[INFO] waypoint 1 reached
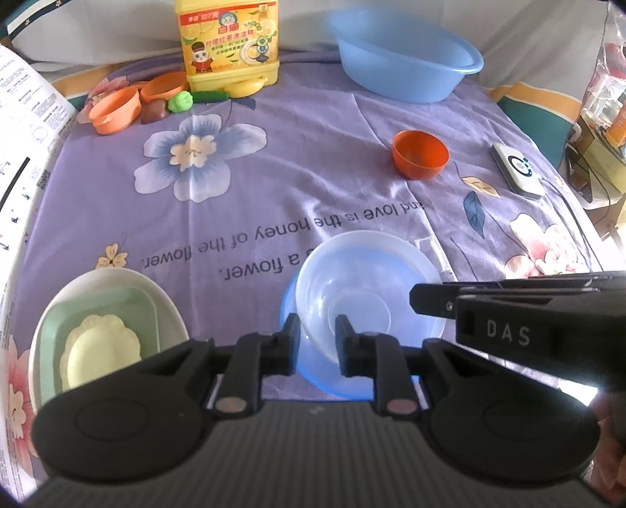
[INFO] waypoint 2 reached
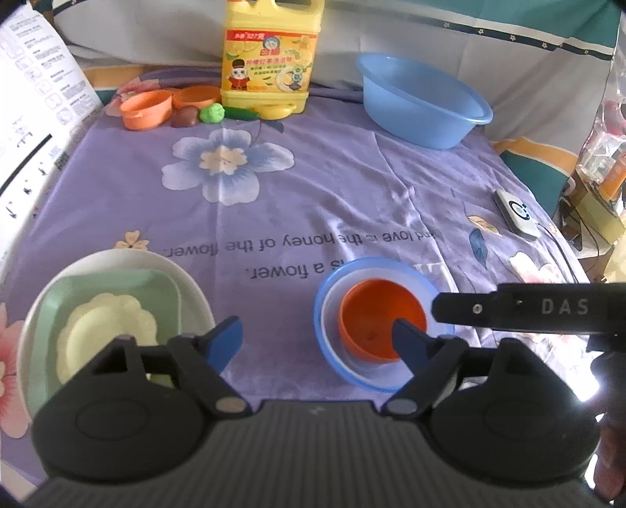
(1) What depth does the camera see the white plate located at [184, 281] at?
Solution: 207 millimetres
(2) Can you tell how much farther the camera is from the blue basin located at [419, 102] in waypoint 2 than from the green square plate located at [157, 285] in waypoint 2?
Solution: 162 millimetres
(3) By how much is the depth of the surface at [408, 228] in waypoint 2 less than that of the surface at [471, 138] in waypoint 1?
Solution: 53 millimetres
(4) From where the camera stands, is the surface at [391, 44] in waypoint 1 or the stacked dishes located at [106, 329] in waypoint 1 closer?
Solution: the stacked dishes located at [106, 329] in waypoint 1
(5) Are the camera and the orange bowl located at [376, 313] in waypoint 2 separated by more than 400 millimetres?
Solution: no
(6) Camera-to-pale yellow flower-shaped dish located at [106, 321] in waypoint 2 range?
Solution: 181 millimetres
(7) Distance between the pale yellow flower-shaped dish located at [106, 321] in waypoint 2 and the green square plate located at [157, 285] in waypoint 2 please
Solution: 54 millimetres
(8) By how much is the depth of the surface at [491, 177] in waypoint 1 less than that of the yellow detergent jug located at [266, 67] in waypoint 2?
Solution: 61 millimetres
